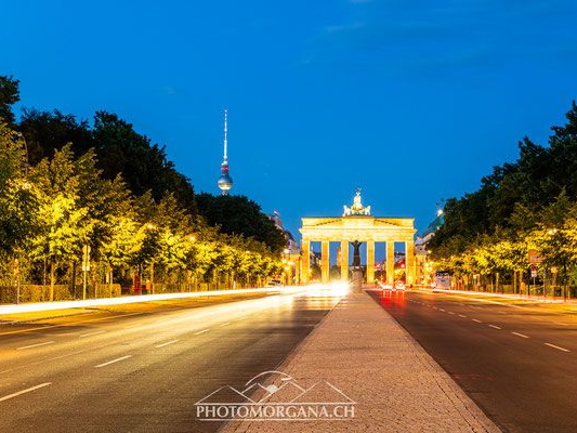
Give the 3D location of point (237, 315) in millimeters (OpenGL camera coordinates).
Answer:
(-2616, -5090, -39463)

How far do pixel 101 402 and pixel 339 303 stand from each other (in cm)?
4624

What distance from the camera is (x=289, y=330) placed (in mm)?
27989

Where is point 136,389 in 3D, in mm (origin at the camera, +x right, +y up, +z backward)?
(-2532, -2885, -12804)

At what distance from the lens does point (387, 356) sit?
17022 mm

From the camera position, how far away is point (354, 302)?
59340 millimetres

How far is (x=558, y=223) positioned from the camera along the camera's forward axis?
68459 mm

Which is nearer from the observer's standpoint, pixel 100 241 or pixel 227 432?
pixel 227 432

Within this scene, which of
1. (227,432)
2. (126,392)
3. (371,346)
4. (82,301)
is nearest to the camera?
(227,432)

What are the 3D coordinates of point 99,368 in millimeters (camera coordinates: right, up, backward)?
(-3920, -3147, -15845)

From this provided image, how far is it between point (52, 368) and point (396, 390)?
769 centimetres

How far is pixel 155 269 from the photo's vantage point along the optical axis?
259 ft

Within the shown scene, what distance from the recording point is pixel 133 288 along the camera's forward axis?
76.2 meters

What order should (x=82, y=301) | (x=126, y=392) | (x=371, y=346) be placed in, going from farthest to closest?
(x=82, y=301) → (x=371, y=346) → (x=126, y=392)

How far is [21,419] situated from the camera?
9.95 metres

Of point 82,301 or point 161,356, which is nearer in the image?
point 161,356

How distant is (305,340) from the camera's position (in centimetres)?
2151

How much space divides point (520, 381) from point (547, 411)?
338cm

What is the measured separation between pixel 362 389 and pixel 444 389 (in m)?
1.28

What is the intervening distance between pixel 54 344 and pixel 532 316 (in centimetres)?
2671

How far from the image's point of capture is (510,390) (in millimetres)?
12858

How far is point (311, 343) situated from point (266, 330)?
25.1 feet

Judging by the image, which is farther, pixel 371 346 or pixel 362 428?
pixel 371 346
